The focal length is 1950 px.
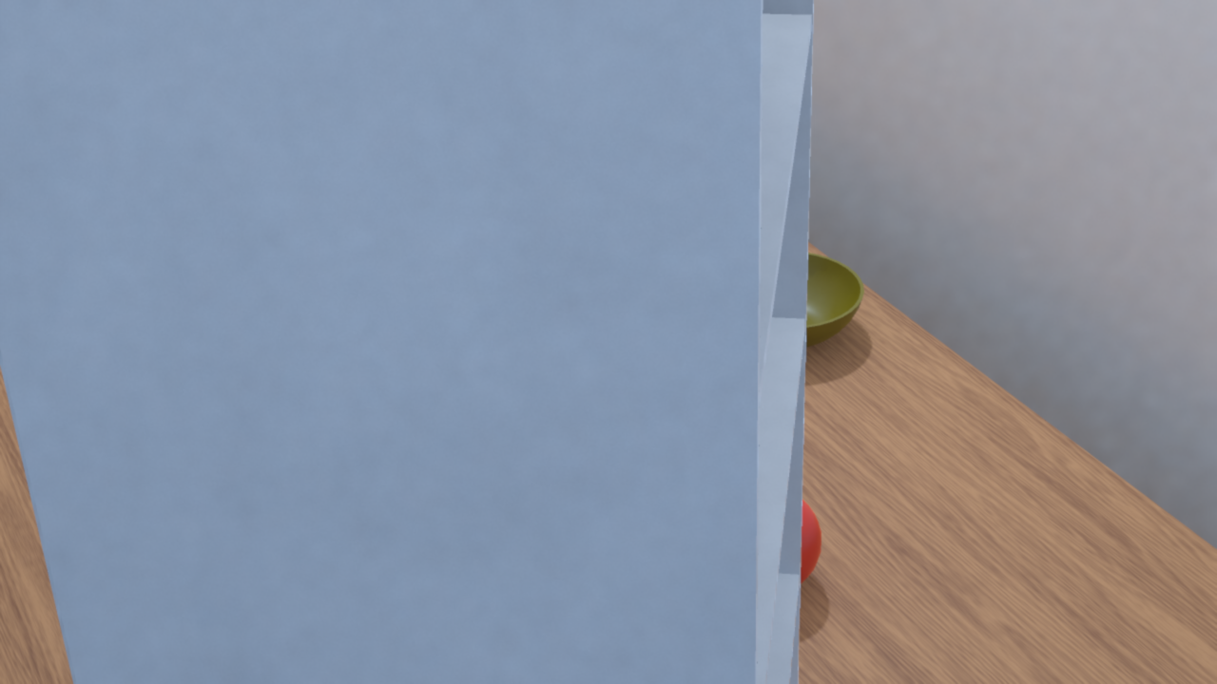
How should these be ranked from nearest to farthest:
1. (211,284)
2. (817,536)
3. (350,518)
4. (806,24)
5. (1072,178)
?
(211,284)
(350,518)
(806,24)
(817,536)
(1072,178)

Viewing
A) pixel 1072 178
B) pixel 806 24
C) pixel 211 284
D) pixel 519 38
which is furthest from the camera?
pixel 1072 178

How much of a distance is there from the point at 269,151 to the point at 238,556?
165 mm

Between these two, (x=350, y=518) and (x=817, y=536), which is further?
(x=817, y=536)

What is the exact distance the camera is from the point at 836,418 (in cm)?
155.3

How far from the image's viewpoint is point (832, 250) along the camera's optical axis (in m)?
2.014

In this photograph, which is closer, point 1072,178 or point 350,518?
point 350,518

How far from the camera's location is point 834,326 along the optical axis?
1.607 metres

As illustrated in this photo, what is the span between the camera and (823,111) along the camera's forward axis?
1955mm

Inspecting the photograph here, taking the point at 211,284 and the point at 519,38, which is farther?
the point at 211,284

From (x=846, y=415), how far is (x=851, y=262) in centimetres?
45.5

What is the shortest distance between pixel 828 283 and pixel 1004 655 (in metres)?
0.474

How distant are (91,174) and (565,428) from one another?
6.85 inches

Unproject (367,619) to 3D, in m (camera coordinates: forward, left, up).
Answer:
(0.705, 0.087, -0.101)

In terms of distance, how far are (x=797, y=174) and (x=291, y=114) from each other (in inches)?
16.45

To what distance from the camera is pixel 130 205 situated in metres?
0.627

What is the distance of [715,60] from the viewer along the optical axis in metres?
0.572

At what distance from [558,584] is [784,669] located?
37.8 centimetres

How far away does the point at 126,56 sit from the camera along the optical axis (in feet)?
1.965

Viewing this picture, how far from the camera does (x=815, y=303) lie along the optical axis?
169.2 cm

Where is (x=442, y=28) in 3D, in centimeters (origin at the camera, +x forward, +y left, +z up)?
(57.9, 4.9, 9.3)

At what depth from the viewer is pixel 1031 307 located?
1725 millimetres

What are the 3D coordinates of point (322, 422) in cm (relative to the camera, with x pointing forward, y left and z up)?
(66.1, 9.7, -2.7)
